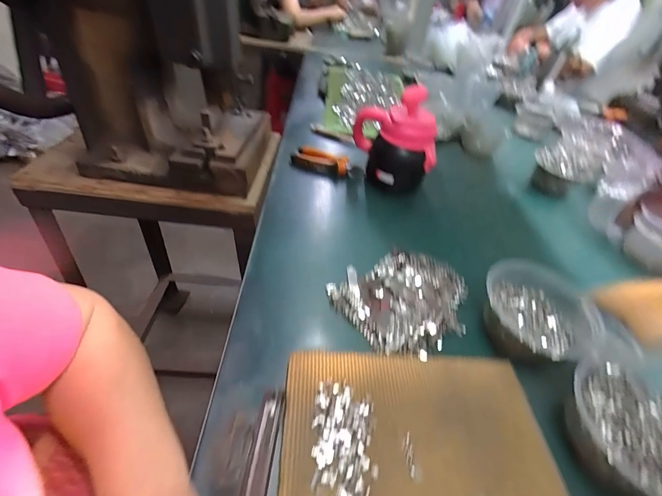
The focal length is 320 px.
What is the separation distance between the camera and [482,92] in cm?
77.7

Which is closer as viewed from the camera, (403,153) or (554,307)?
(554,307)

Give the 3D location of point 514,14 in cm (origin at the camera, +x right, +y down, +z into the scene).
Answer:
(66.9, -84.8, 116.7)

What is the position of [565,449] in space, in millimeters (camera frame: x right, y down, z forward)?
(255, 219, 348)

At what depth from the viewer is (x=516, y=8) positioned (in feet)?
3.737

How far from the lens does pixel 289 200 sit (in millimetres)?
583

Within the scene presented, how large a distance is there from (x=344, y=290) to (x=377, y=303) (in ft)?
0.163

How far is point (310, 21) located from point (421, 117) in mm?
1480

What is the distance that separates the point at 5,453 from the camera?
0.626 feet

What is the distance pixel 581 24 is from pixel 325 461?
199.6 cm

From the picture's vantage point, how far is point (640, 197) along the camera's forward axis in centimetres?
58.2

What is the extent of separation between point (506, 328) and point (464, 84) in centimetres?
70.7

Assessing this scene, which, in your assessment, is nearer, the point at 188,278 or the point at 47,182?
the point at 47,182

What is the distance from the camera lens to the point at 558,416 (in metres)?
0.368

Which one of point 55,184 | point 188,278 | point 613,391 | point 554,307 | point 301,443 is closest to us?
point 301,443

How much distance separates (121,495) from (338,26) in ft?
6.721

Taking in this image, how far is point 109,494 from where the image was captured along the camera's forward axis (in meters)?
0.226

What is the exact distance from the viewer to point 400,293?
40.7cm

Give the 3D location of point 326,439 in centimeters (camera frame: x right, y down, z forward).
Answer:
(-0.4, 17.9, 30.0)

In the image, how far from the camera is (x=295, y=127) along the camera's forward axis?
2.640 ft

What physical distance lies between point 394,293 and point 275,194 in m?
0.295

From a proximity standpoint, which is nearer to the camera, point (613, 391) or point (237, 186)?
point (613, 391)

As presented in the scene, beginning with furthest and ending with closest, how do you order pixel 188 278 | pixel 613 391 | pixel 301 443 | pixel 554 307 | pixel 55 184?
pixel 188 278, pixel 55 184, pixel 554 307, pixel 613 391, pixel 301 443
